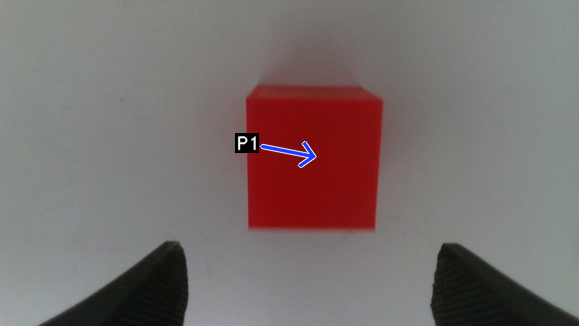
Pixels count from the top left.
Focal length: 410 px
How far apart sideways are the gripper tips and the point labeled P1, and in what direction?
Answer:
The TCP must translate sideways to align with the point labeled P1, by 2 millimetres to the right.
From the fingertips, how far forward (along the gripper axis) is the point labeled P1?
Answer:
Ignoring sideways offset, the point labeled P1 is ahead of the fingertips along the gripper's axis by 39 millimetres.
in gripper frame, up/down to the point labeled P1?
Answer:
Aligning the fingers with the point labeled P1, as seen in the wrist camera, takes a vertical move of 22 millimetres up.
